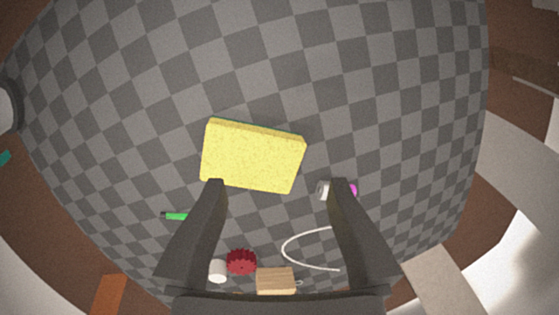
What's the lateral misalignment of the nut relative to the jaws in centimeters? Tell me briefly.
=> 4.0 cm to the right.
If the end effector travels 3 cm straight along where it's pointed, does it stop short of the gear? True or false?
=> True.
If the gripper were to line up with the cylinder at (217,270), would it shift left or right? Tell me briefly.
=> Left, no doubt.
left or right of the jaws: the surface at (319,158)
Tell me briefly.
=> Right, no doubt.
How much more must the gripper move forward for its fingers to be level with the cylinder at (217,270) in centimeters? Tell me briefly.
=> 5.6 cm along the approach axis.
